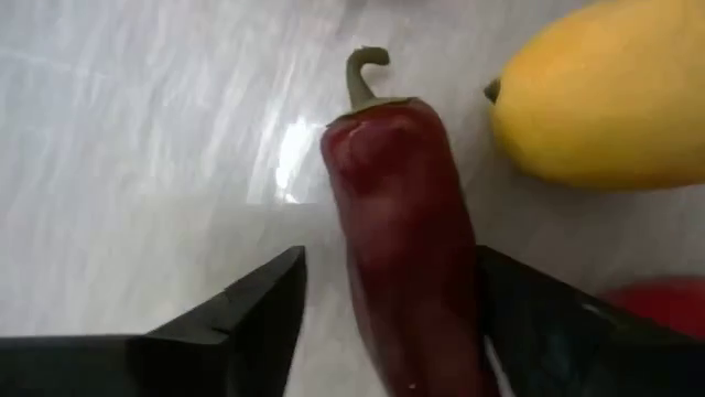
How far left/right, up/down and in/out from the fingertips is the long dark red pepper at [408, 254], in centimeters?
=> 0.3 cm right, 1.2 cm up and 1.6 cm back, relative to the hand.
